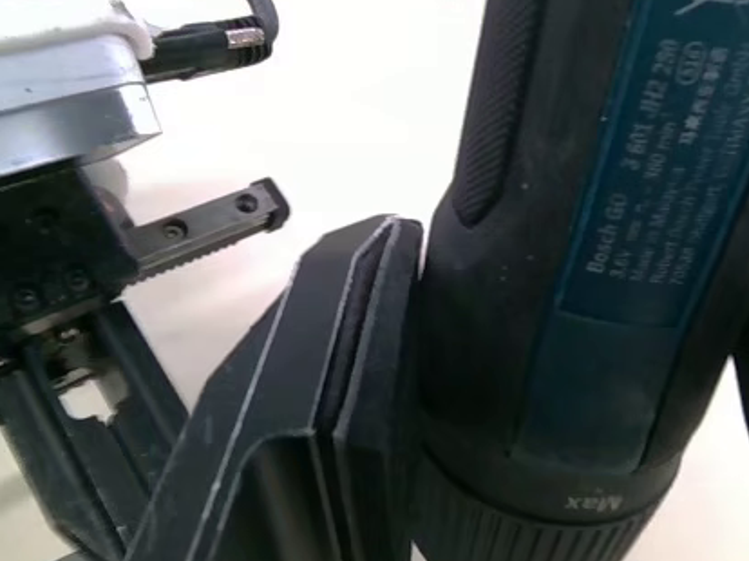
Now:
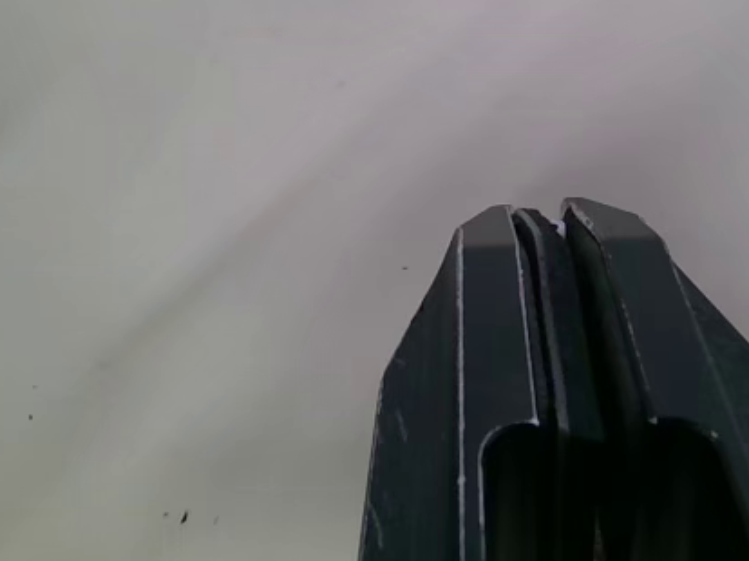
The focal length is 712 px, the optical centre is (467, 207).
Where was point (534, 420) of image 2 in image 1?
on the gripper
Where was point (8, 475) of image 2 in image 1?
out of view
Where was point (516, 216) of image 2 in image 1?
on the gripper
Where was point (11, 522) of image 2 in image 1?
out of view
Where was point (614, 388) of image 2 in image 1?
on the gripper
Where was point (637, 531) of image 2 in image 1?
on the gripper
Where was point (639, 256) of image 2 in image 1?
on the gripper
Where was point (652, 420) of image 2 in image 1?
on the gripper
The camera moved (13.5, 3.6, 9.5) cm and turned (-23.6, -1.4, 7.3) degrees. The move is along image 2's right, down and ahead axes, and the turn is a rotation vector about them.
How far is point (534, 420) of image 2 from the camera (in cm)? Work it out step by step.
In image 1: it moves with the camera, so can't triangulate
Depth by eye ~ 6.0 cm
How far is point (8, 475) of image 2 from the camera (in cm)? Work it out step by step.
In image 1: out of view, so can't triangulate
Depth by eye ~ 9.8 cm
